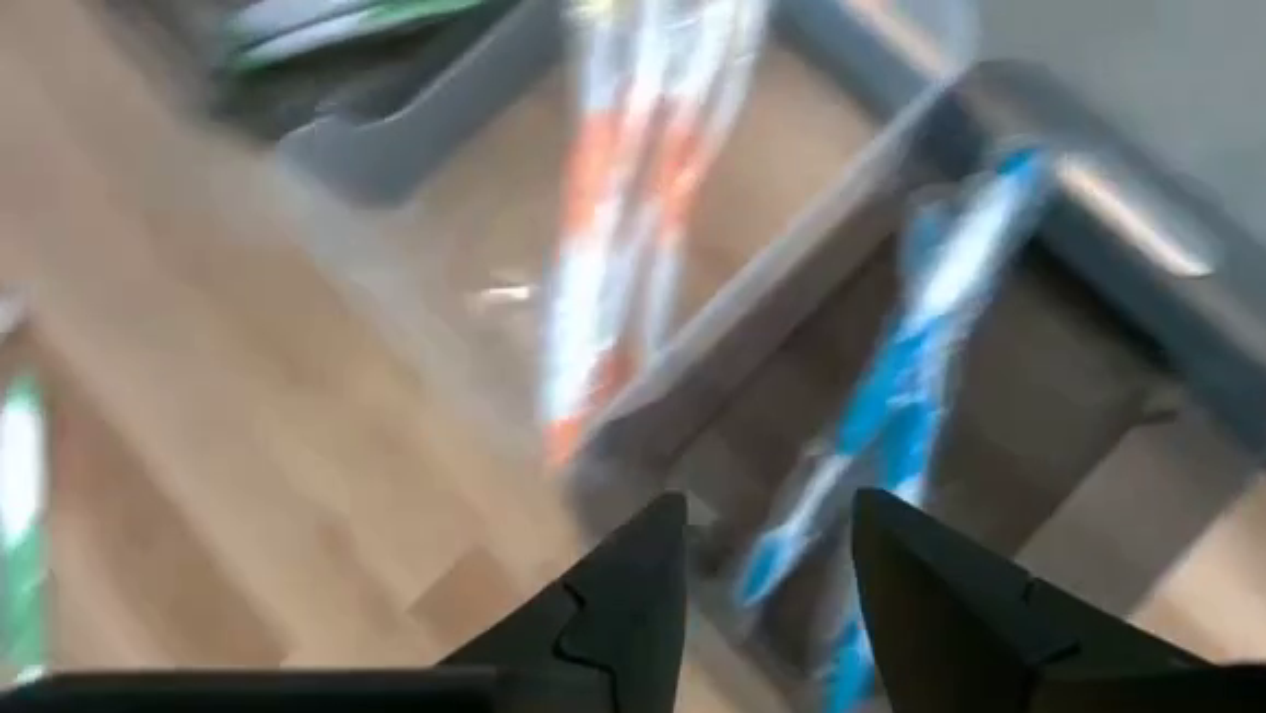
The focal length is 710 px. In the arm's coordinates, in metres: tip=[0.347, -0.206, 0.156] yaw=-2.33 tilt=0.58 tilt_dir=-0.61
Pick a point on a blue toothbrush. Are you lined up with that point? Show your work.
Blue toothbrush: pixel (908, 416)
Spot straight below the gripper: (782, 534)
Error right in the picture ≈ 0.043 m
Error up in the picture ≈ 0.038 m
Picture right, in the arm's axes = (cos(yaw), sin(yaw)) = (cos(-2.33), sin(-2.33)) = (-0.688, -0.725)
Picture up, in the arm's axes = (-sin(yaw), cos(yaw)) = (0.725, -0.688)
Move = error right * picture right + error up * picture up = 0.043 * (-0.688, -0.725) + 0.038 * (0.725, -0.688) = (-0.002, -0.057) m
Goal = tip + move = (0.347, -0.206) + (-0.002, -0.057) = (0.345, -0.263) m
Distance to move = sqrt((-0.002)^2 + (-0.057)^2) = 0.057 m
Lined up (within 0.02 m)? 0.057 >= 0.02, so no
